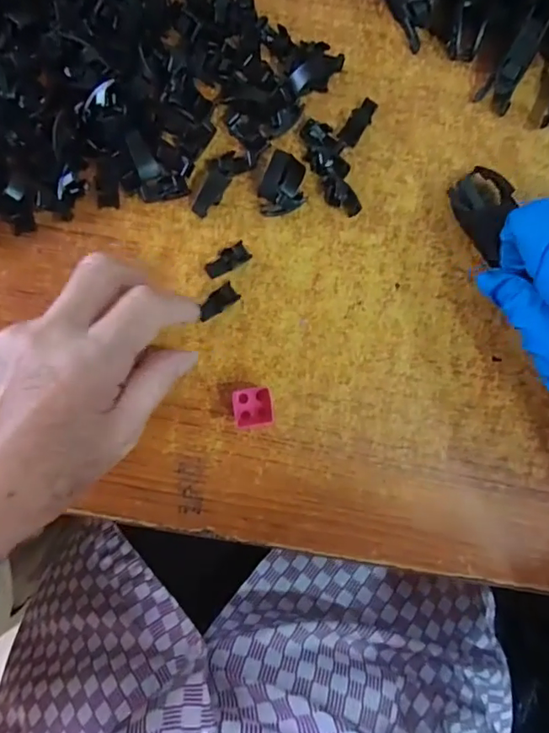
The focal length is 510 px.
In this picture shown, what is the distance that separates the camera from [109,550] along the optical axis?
15.36 inches

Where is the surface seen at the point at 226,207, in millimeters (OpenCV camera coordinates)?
(-28, -91, 291)

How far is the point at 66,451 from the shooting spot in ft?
0.709

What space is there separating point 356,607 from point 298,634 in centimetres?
6.5

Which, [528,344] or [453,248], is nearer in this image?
[528,344]

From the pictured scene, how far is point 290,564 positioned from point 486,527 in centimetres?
15.7

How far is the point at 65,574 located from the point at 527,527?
1.111ft

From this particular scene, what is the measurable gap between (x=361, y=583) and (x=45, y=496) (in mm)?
254

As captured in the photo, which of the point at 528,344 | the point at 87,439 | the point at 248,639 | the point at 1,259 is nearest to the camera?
the point at 87,439

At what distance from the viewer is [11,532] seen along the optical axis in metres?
0.219

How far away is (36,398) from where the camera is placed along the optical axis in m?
0.210

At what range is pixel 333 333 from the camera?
292 millimetres

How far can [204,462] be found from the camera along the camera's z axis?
0.949 ft

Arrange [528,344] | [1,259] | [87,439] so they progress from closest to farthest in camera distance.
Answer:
1. [87,439]
2. [528,344]
3. [1,259]

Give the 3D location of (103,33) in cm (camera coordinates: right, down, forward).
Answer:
(-9.2, -17.9, 27.2)

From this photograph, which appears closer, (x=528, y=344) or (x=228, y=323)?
(x=528, y=344)

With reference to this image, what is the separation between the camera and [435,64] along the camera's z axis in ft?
0.967

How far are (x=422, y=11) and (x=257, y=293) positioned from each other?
0.184 meters

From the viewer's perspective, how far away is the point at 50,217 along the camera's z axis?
28.6 cm

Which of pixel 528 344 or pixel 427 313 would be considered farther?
pixel 427 313

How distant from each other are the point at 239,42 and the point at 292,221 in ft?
0.337

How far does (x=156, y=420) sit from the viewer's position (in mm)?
289

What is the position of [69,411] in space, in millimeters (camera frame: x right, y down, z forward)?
(-85, 19, 210)
